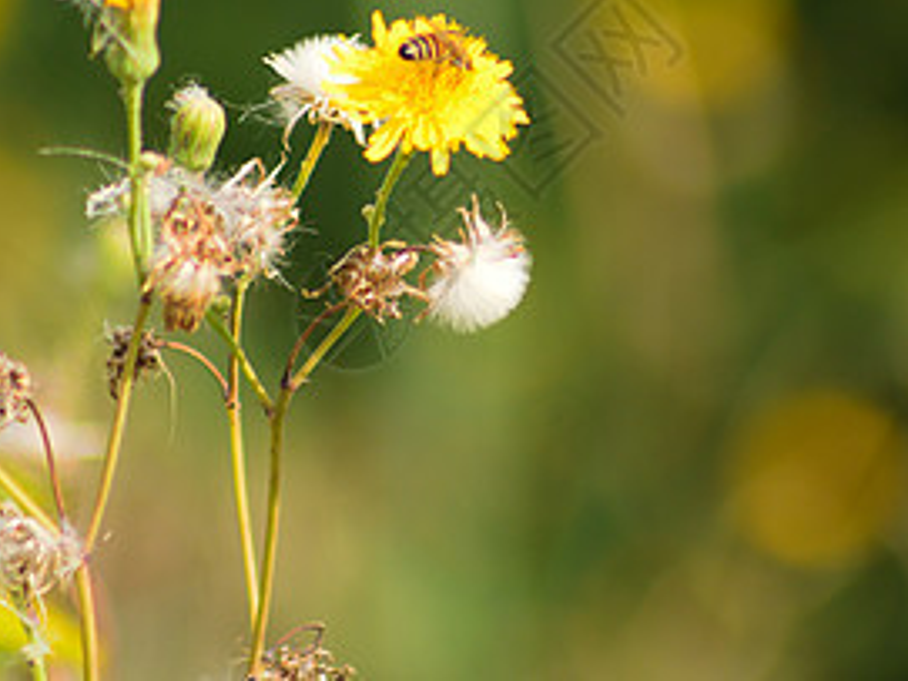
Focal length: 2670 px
How far is the green stem near (x=239, y=454) from me, looking through this camera? -> 386 millimetres
Tell me how far into the scene the dried seed head near (x=189, y=259) sits, measured from the camera. -> 375 millimetres
Estimate how far from the lens the flower bud near (x=128, y=11) is. -> 383 millimetres
What depth would a depth sensor at the camera report for point (x=460, y=82)? -> 413 millimetres
Report the depth value at point (x=209, y=246). -> 377 millimetres
Let me know whether point (x=172, y=286) is farther from the camera than 160 millimetres. -> yes
how far apart point (x=209, y=246) and the dried seed head near (x=189, y=259) -> 4 millimetres
